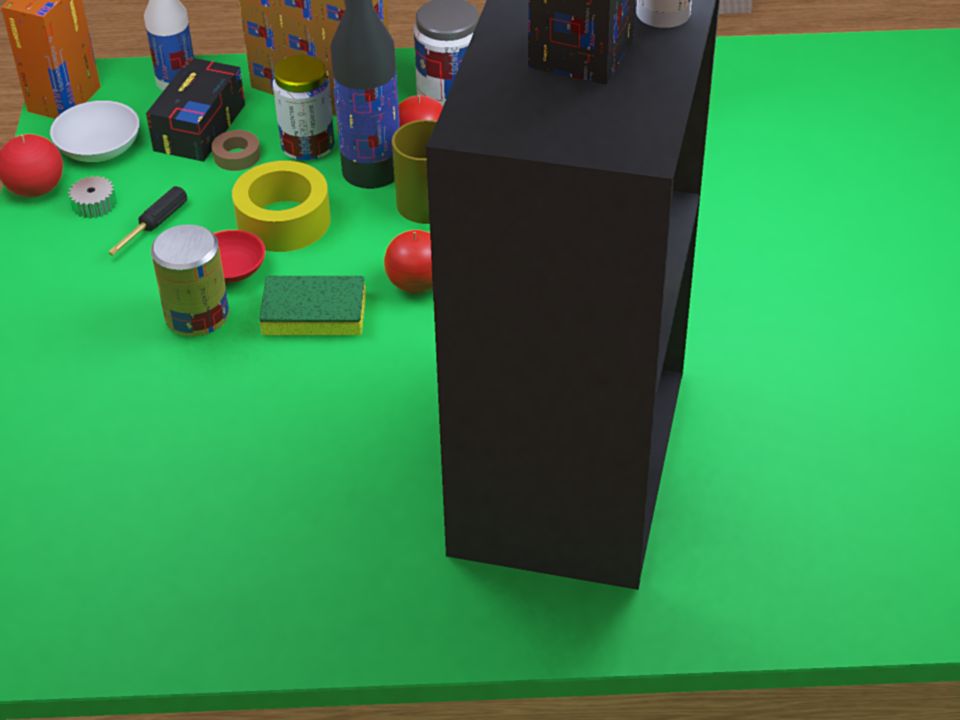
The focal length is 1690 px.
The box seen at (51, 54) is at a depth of 7.0 ft.
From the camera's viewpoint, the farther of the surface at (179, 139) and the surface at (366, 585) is the surface at (179, 139).
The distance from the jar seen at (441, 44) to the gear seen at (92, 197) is 1.5 ft.
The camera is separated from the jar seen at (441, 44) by 6.9 ft.
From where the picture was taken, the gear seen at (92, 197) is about 6.7 ft away.
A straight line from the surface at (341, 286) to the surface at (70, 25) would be 1.8 ft long.
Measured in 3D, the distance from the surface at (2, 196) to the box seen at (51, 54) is 0.6 ft.
